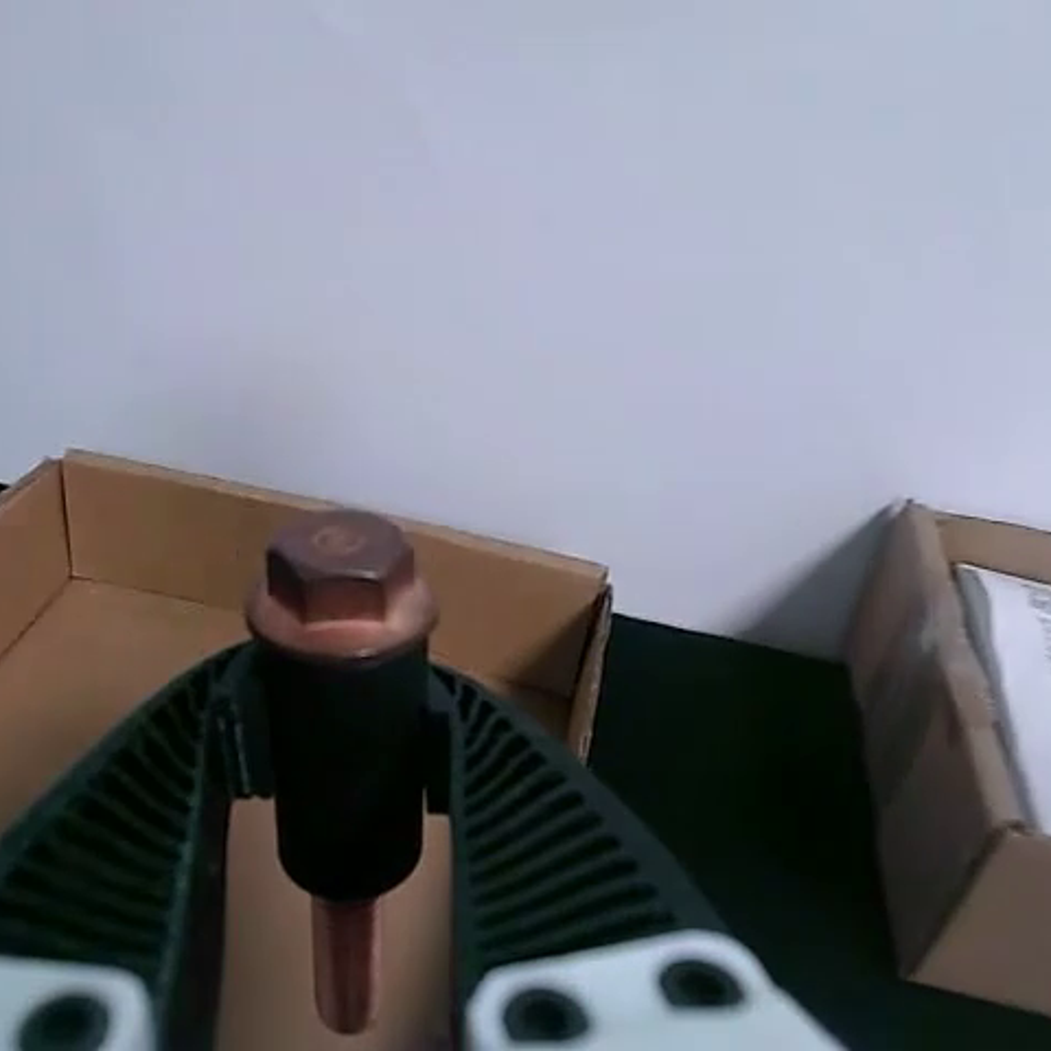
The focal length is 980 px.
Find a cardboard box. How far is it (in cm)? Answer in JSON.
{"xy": [979, 887], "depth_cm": 18.4}
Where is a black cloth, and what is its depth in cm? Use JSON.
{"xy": [725, 738], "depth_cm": 25.6}
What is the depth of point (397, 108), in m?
0.235
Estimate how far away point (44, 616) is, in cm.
27.2
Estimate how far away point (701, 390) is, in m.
0.256
